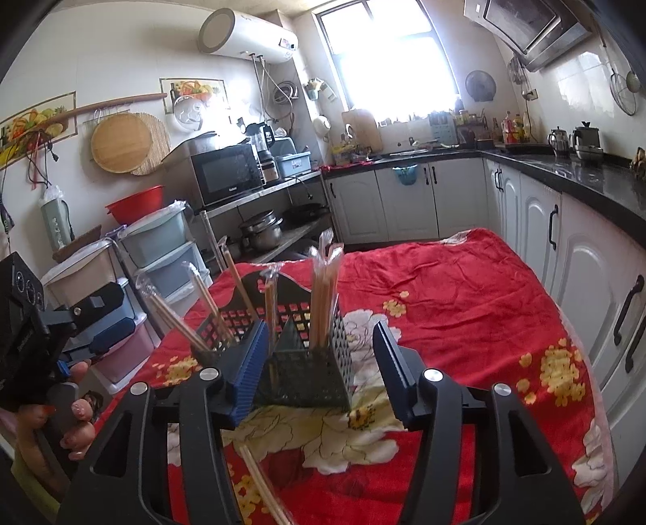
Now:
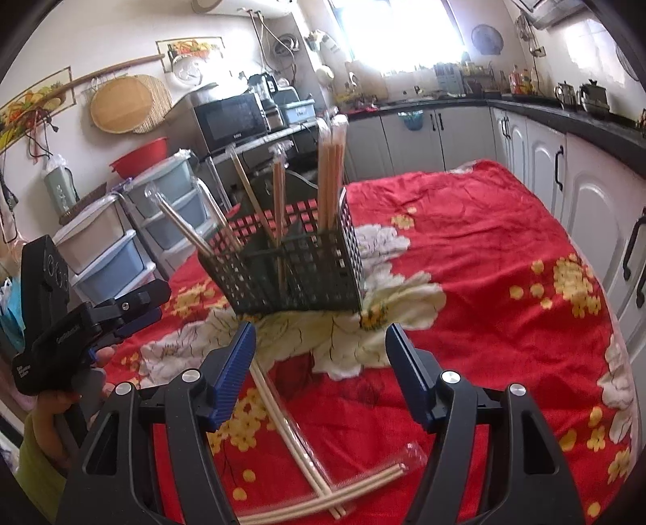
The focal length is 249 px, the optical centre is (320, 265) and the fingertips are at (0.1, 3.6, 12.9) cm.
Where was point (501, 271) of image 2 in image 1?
[489, 367]
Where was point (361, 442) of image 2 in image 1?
out of view
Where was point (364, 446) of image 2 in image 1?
out of view
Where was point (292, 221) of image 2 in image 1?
[284, 320]
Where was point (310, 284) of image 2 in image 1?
[301, 385]
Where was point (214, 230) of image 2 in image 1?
[206, 321]
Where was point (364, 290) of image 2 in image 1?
[354, 386]
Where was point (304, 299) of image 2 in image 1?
[295, 396]
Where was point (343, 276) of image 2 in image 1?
[333, 376]
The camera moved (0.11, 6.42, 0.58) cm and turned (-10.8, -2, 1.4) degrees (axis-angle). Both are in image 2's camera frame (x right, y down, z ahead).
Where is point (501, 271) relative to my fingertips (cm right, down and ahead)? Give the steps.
In image 1: (489, 367)
Lens distortion: too large to triangulate
Depth ≈ 22.5 cm
Right of the camera ≈ 20.3 cm
Down from the camera ≈ 0.6 cm
From the fingertips = (right, down, depth) − fingertips = (20.3, 0.6, 22.5) − (0.1, 3.6, 12.9) = (20.2, -3.0, 9.6) cm
If I closed now, would that point be between the fingertips? no
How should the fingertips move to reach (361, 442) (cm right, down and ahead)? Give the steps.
In image 1: out of view, so can't triangulate
Depth ≈ 15.3 cm
Right of the camera ≈ 3.1 cm
Down from the camera ≈ 13.5 cm
From the fingertips = (right, down, depth) − fingertips = (3.1, 13.5, 15.3) − (0.1, 3.6, 12.9) = (3.0, 9.9, 2.4) cm
If I closed now, would that point be between the fingertips? no
